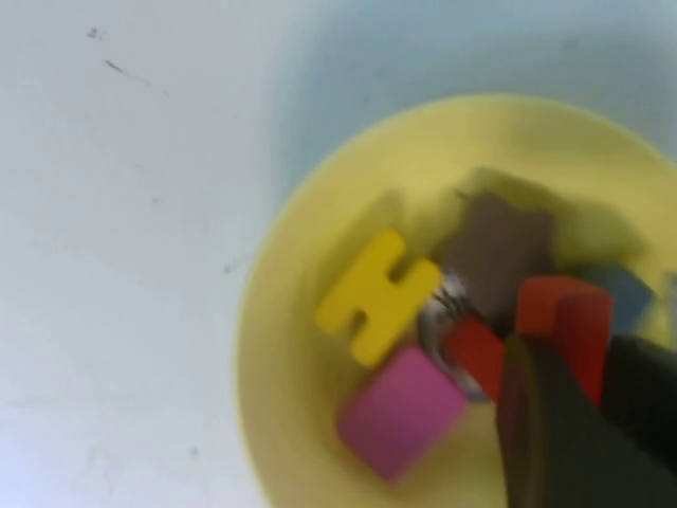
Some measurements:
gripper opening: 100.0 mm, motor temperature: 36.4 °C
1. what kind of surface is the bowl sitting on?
a plain whitish surface
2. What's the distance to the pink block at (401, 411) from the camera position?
Approx. 18.7 cm.
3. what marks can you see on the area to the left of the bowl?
there are a few small dark scuffs and specks on it.
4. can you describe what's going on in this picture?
a yellow bowl holds a mix of small colourful pieces, including a pink block, a yellow notched piece, a dark brown piece and some red ones. dark gripper fingers reach in from the bottom right, right by a red block. the area to the left of the bowl is mostly empty.
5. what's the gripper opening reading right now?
the gripper opening reads 100.0 mm.
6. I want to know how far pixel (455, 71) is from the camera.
Approx. 20.0 cm.
